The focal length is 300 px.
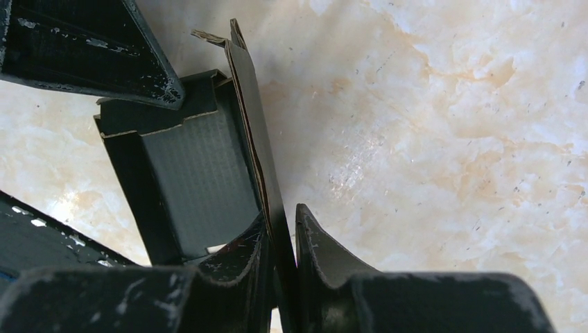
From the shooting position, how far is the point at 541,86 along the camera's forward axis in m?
0.21

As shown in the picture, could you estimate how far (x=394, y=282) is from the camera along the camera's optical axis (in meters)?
0.03

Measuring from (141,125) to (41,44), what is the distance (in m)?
0.07

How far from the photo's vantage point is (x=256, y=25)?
199 millimetres

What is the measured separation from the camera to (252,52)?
0.669ft

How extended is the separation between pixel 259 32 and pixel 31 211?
0.747ft

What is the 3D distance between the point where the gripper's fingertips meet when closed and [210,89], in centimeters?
9.2

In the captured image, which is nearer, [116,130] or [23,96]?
[116,130]

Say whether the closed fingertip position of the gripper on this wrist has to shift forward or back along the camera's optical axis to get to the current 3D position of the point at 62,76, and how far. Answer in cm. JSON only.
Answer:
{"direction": "back", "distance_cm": 2.0}

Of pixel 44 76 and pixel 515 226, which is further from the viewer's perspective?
pixel 515 226

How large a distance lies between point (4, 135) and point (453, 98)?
33.0cm

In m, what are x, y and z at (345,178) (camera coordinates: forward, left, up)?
(0.227, -0.039, -0.008)

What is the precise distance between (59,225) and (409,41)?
0.986 feet

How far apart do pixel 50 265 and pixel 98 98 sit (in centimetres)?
14.9

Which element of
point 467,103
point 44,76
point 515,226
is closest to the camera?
point 44,76

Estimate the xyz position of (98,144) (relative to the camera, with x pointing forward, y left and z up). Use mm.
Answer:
(222, 147, 18)

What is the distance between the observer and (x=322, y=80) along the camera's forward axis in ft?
0.69

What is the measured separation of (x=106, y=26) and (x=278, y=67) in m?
0.10

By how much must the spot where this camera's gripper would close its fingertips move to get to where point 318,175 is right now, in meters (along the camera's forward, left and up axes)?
(0.078, -0.022, 0.015)

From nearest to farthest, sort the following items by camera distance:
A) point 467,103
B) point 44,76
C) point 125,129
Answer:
point 44,76
point 125,129
point 467,103

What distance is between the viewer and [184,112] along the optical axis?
18.8cm

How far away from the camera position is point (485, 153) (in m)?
0.22

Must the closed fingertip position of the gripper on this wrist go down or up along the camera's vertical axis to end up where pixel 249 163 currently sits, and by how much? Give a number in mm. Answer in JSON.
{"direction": "up", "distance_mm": 24}

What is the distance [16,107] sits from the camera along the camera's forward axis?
0.21 metres

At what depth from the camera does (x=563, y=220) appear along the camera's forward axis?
23.5 cm

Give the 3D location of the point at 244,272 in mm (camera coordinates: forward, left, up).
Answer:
(68, 11, -24)

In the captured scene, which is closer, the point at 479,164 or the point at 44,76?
the point at 44,76
